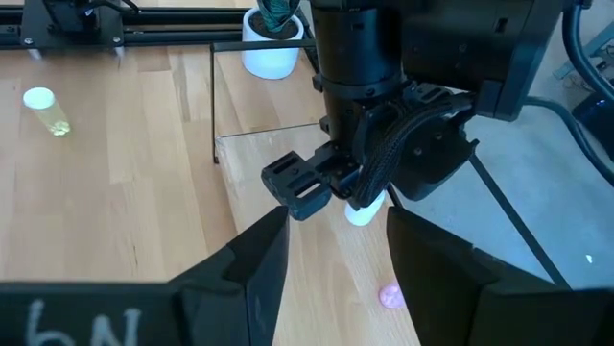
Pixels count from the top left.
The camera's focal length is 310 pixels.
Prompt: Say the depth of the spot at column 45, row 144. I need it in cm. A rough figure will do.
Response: About 38 centimetres

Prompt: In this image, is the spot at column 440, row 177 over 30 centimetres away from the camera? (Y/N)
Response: N

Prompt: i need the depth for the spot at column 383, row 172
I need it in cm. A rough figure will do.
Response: About 20 centimetres

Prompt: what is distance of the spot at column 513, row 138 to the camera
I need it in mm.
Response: About 2024 millimetres

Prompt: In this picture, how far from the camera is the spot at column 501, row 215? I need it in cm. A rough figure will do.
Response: About 165 centimetres

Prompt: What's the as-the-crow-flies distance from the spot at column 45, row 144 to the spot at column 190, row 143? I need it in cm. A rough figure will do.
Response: About 17 centimetres

